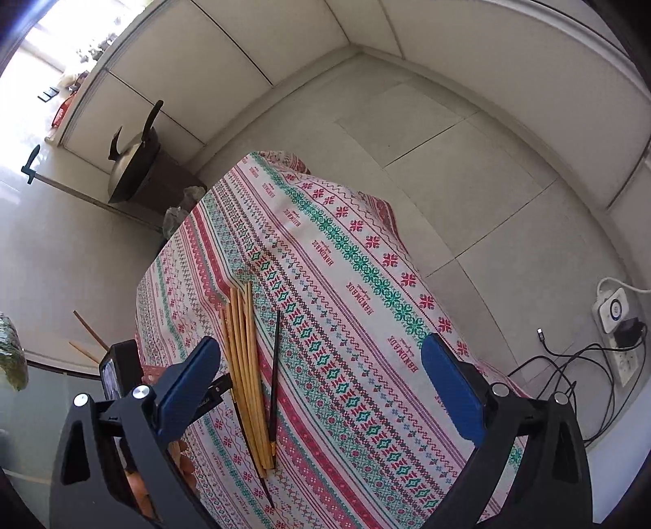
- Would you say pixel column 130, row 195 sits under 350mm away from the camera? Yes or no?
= No
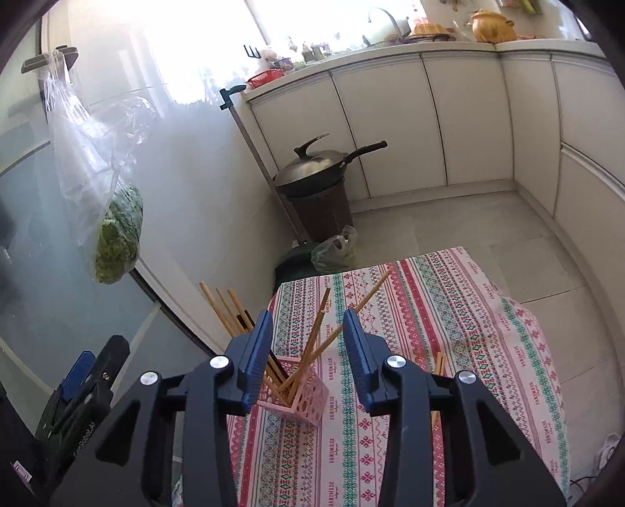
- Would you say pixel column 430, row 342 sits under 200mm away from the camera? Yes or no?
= No
